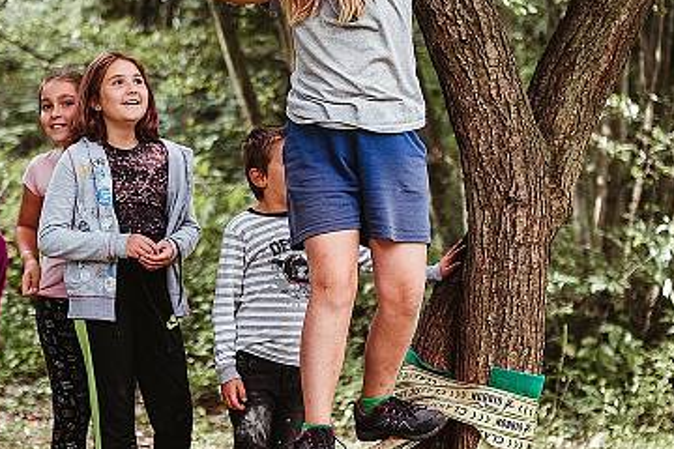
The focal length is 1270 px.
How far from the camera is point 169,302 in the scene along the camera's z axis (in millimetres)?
4132

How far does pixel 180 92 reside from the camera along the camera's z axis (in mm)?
11470

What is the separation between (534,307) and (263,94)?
7290mm

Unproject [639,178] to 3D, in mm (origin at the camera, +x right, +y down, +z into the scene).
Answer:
(2156, -324, 9295)

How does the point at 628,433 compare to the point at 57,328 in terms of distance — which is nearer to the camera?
the point at 57,328

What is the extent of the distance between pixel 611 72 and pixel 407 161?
0.95 m

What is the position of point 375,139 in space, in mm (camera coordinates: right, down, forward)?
(100, -224, 3385)

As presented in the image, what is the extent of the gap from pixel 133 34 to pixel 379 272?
973 cm

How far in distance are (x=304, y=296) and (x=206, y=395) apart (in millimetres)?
5301

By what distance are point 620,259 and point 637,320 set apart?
1.49 feet

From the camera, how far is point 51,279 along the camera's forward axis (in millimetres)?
4427

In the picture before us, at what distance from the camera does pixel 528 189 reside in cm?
387

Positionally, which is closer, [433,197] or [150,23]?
[433,197]

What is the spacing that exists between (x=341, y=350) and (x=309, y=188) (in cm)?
47

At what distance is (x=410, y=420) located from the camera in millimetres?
3624

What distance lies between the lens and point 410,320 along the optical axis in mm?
3488

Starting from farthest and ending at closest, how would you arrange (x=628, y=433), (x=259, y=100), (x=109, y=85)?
(x=259, y=100) → (x=628, y=433) → (x=109, y=85)

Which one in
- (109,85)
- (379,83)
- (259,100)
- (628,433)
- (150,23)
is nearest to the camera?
(379,83)

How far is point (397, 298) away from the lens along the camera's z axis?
3.46 metres

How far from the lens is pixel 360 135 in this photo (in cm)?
339

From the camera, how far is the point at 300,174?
3399mm

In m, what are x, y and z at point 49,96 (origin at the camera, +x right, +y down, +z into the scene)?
(-1.06, -0.48, 4.67)

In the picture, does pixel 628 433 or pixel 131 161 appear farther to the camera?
pixel 628 433
